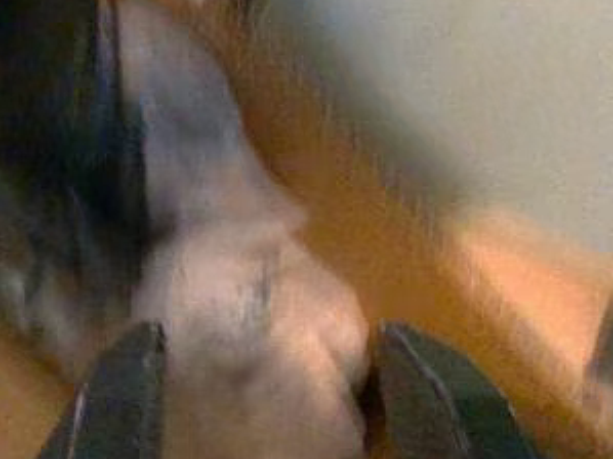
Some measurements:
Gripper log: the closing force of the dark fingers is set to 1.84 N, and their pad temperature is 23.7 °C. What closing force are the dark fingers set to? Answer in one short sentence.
The dark fingers are set to a closing force of 1.84 N.

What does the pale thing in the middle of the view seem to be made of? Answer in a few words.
Thin, flexible sheet material, like cloth or tissue

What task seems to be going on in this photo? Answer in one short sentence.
The gripper seems to be grasping or moving a pale, crumpled item.

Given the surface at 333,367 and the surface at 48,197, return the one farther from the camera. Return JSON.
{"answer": "surface at 333,367"}

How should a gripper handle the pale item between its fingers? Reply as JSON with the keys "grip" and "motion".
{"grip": "gentle but secure, pinching a gathered fold", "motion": "slow and smooth, so that it doesn't snag or slip"}

